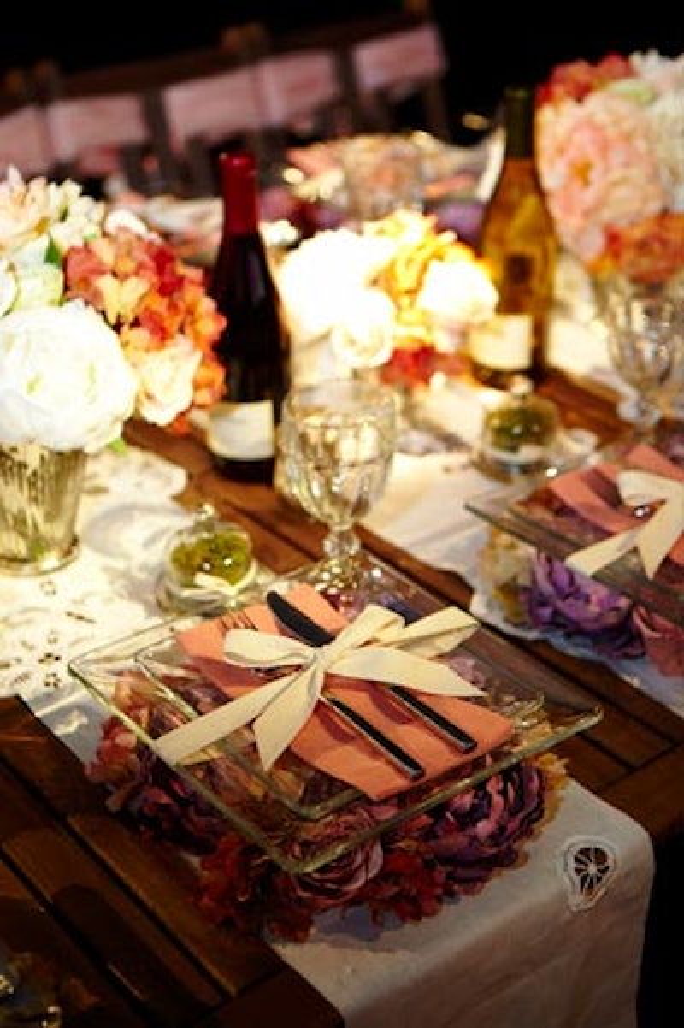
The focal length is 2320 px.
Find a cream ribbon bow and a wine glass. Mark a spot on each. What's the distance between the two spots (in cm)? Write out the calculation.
Cream ribbon bow: at (312, 669), depth: about 152.8 cm
Wine glass: at (337, 467), depth: about 169.6 cm
Difference across the image: about 13.7 cm
Depth difference = 169.6 - 152.8 = 16.8 cm
Total distance = sqrt(difference across the image^2 + depth difference^2) = sqrt(13.7^2 + 16.8^2) = 21.7 cm
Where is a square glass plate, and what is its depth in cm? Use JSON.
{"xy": [301, 787], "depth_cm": 145.6}
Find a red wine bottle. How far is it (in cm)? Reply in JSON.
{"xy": [245, 334], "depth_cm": 197.7}
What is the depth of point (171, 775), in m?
1.500
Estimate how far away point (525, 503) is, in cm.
177.3
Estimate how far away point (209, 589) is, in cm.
175.7
